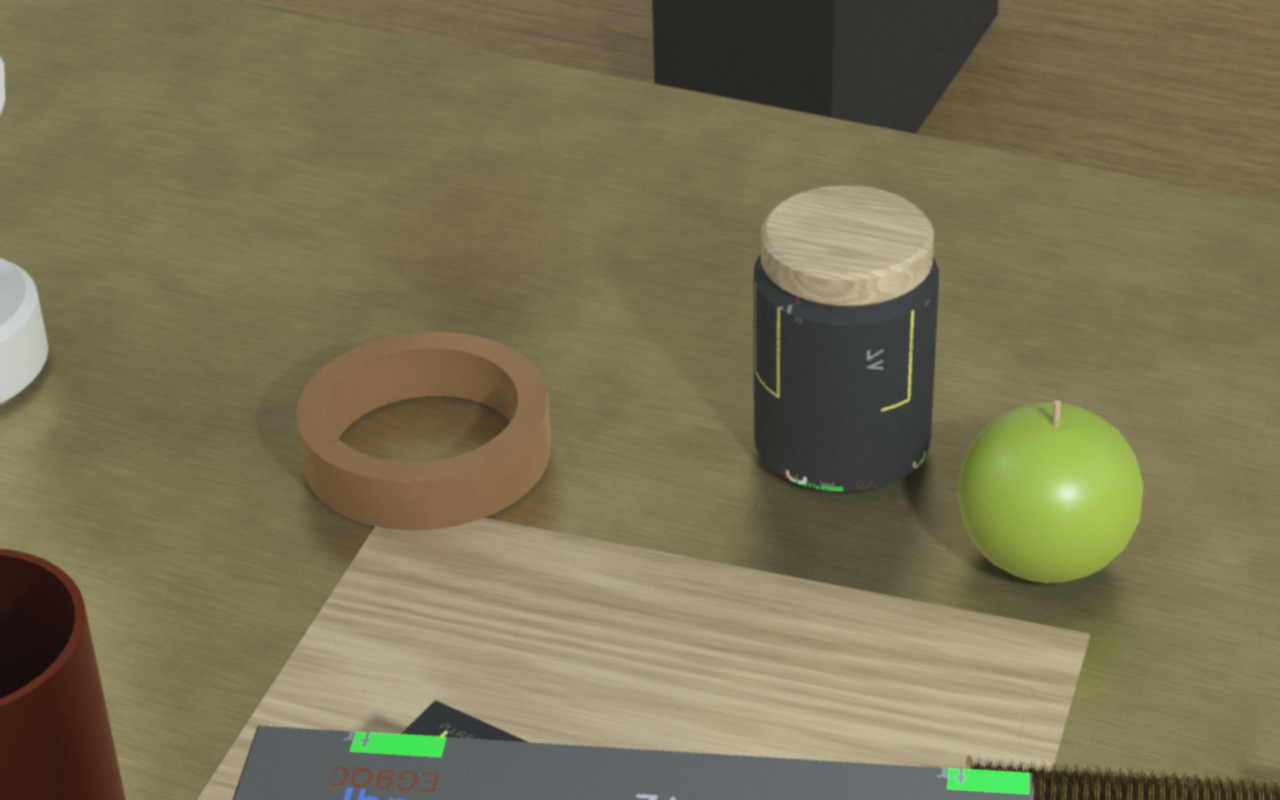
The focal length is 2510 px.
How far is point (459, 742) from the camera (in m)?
0.57
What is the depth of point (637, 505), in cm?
97.6
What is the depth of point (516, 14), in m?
3.04
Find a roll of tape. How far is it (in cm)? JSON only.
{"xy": [430, 482], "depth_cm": 95.3}
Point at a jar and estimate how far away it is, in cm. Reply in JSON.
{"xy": [845, 338], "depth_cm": 92.7}
